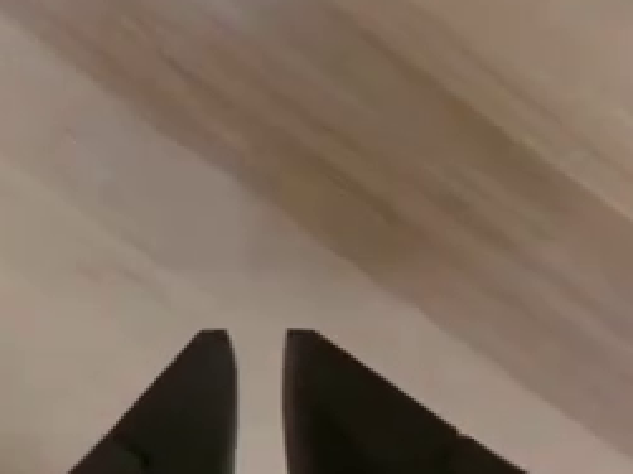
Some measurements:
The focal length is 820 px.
Q1. Out of the surface at (475, 460) and the surface at (475, 3), which is closer in?
A1. the surface at (475, 460)

Q2. Out of the surface at (399, 364) and the surface at (319, 412), which is closer in?
A2. the surface at (319, 412)

Q3. the depth at the surface at (377, 16) in mm?
A3. 108mm

Q4. Quick one: depth of the surface at (170, 276) in mm?
A4. 126mm

